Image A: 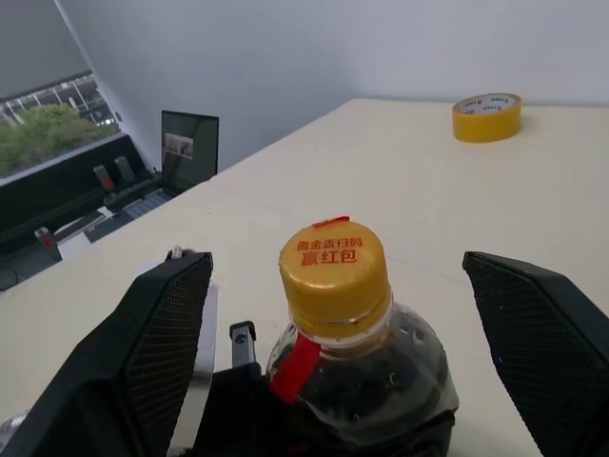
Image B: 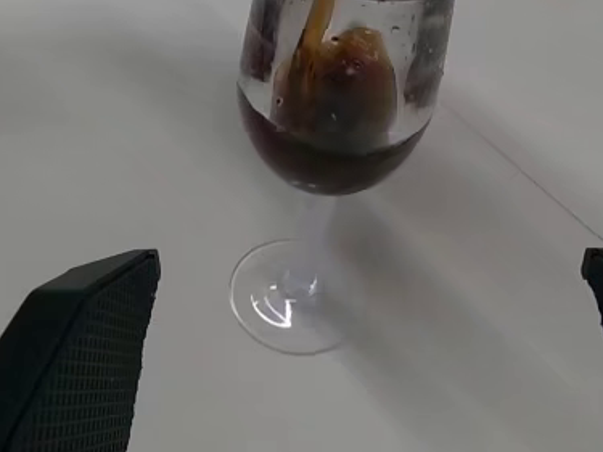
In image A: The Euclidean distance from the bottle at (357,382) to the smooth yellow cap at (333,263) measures 4 cm.
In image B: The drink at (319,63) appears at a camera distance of 19 cm.
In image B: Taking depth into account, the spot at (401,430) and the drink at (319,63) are 17 cm apart.
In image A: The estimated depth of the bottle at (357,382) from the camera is 11 cm.
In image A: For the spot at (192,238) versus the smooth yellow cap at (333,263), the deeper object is the spot at (192,238).
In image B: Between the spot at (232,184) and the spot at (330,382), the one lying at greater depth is the spot at (232,184).
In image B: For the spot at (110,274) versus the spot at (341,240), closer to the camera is the spot at (110,274).
